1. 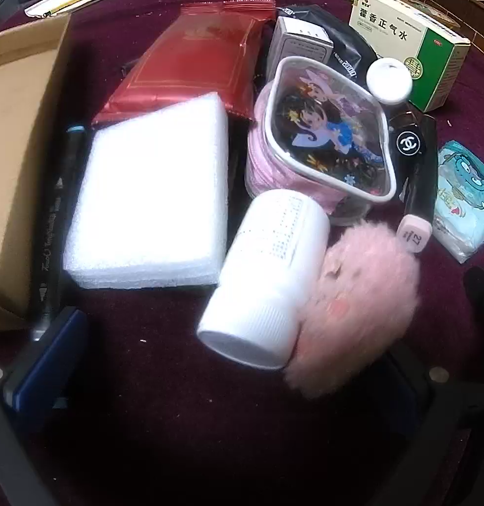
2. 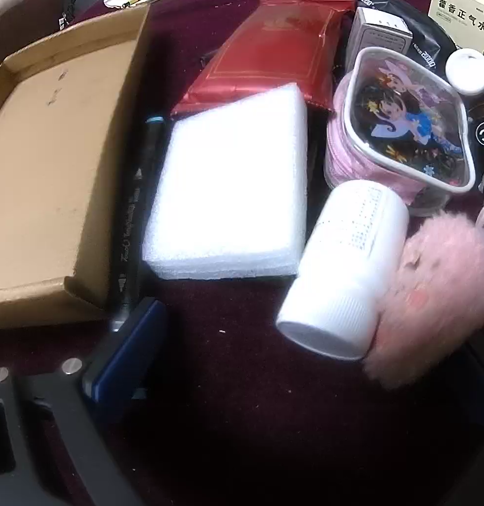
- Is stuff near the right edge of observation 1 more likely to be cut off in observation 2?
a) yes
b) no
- a) yes
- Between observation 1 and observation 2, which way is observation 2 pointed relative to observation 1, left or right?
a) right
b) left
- b) left
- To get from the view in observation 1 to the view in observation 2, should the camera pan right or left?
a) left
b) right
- a) left
